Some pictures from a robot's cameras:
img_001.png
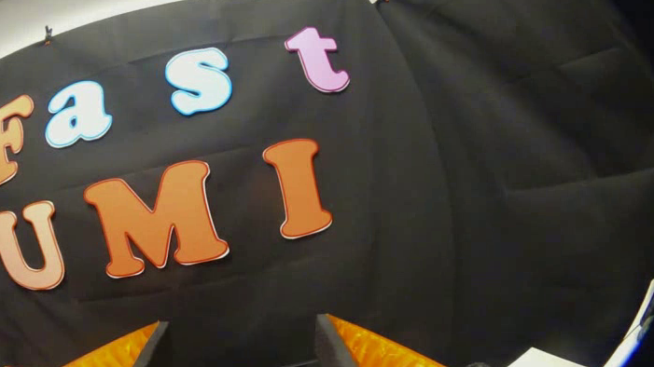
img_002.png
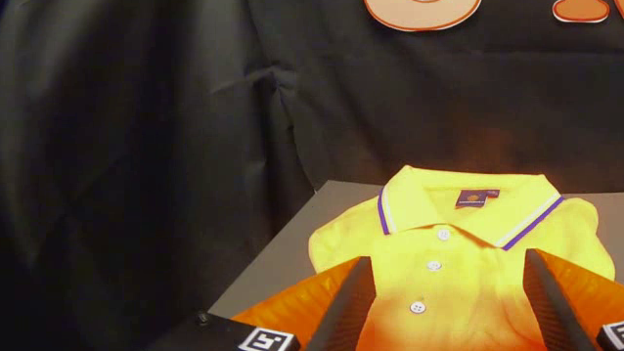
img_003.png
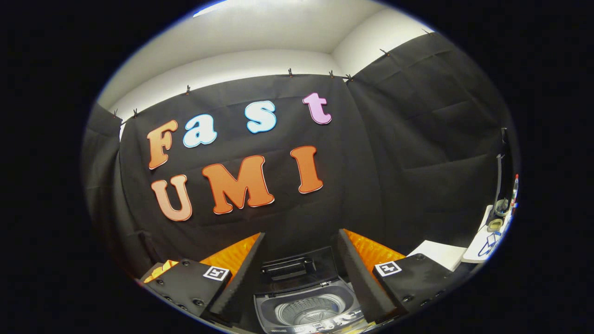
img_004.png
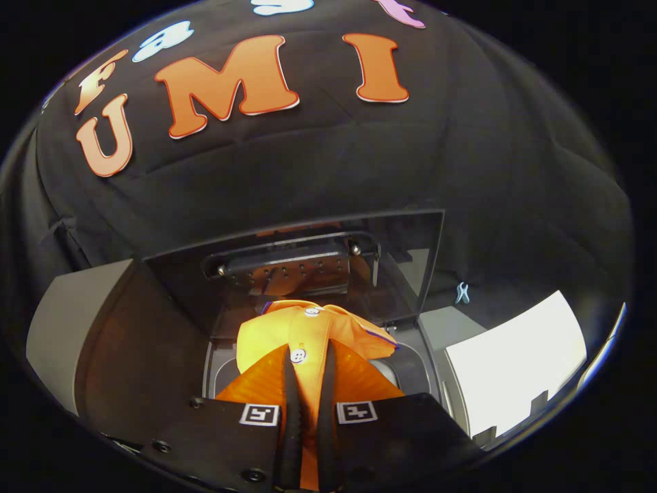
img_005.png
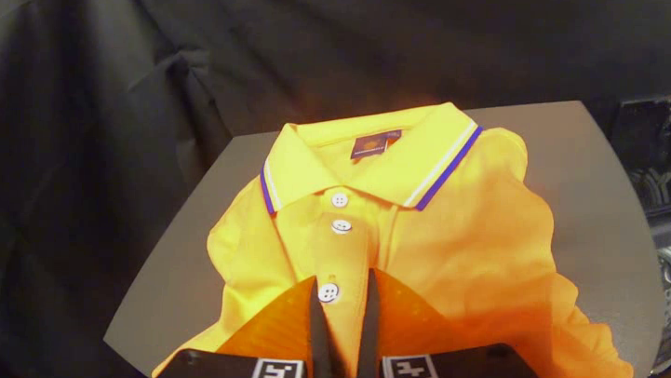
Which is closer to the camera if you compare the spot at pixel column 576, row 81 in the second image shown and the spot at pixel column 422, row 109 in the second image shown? The spot at pixel column 576, row 81 in the second image shown
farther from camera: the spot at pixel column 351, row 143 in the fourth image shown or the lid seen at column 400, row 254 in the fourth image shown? The spot at pixel column 351, row 143 in the fourth image shown
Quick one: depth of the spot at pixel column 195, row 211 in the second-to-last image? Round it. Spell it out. Sixty-three centimetres
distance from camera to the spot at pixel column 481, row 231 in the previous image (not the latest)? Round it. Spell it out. Eighty-three centimetres
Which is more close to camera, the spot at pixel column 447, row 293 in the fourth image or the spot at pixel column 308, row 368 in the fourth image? The spot at pixel column 308, row 368 in the fourth image
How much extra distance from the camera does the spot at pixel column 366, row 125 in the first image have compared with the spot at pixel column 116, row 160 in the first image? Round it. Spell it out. Thirty-two centimetres
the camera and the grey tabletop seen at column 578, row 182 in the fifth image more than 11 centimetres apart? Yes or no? Yes
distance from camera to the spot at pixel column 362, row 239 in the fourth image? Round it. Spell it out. Twenty-five centimetres
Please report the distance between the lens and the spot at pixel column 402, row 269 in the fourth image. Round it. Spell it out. Twenty-nine centimetres
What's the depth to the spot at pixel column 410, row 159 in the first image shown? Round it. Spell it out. One hundred seven centimetres
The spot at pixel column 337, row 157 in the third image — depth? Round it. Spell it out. One hundred three centimetres
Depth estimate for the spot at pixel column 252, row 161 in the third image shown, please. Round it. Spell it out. Eighty-five centimetres
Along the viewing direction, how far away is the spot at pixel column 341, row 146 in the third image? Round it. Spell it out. One hundred five centimetres
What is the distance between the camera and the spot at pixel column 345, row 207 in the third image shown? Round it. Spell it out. One hundred one centimetres
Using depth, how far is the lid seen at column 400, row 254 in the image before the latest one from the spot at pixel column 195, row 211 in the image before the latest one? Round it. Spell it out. Sixty-five centimetres
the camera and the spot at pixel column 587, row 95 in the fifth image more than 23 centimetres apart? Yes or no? Yes
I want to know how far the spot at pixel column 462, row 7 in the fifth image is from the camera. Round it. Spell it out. Forty-seven centimetres
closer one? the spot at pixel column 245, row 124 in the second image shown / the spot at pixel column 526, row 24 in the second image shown The spot at pixel column 526, row 24 in the second image shown
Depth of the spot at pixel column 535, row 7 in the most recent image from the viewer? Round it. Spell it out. Forty-one centimetres
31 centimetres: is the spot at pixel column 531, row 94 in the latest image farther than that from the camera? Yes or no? Yes
